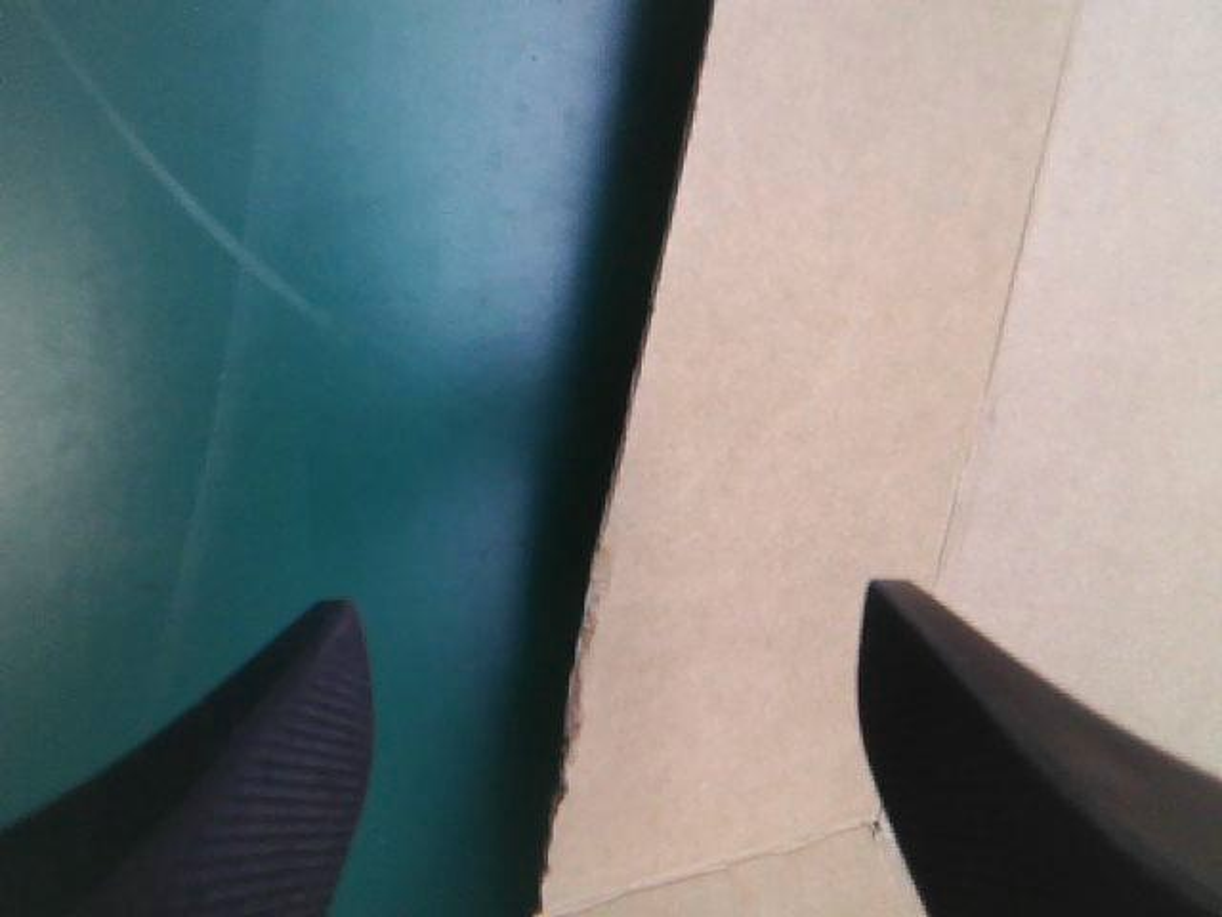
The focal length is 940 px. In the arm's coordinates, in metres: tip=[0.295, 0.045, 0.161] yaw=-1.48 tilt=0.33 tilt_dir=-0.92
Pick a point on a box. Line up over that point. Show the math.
Box: pixel (821, 480)
Spot straight below the gripper: (498, 493)
Offset right in the image ≈ 0.070 m
Offset up in the image ≈ -0.001 m
Image right, in the arm's axes = (cos(yaw), sin(yaw)) = (cos(-1.48), sin(-1.48)) = (0.091, -0.996)
Image up, in the arm's axes = (-sin(yaw), cos(yaw)) = (0.996, 0.091)
Move = offset right · image right + offset up · image up = 0.070 · (0.091, -0.996) + (-0.001) · (0.996, 0.091) = (0.005, -0.070) m
Target = tip + move = (0.295, 0.045) + (0.005, -0.070) = (0.300, -0.025) m
Distance to move = √(0.005² + (-0.070)²) = 0.070 m
Already lined up (within 0.02 m)? 0.070 ≥ 0.02, so no
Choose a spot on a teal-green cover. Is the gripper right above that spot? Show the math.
Teal-green cover: pixel (289, 383)
Spot straight below the gripper: (498, 493)
Offset right in the image ≈ -0.040 m
Offset up in the image ≈ 0.027 m
Image right, in the arm's axes = (cos(yaw), sin(yaw)) = (cos(-1.48), sin(-1.48)) = (0.091, -0.996)
Image up, in the arm's axes = (-sin(yaw), cos(yaw)) = (0.996, 0.091)
Move = offset right · image right + offset up · image up = -0.040 · (0.091, -0.996) + 0.027 · (0.996, 0.091) = (0.023, 0.042) m
Target = tip + move = (0.295, 0.045) + (0.023, 0.042) = (0.318, 0.087) m
Distance to move = √(0.023² + 0.042²) = 0.048 m
Lined up (within 0.02 m)? 0.048 ≥ 0.02, so no
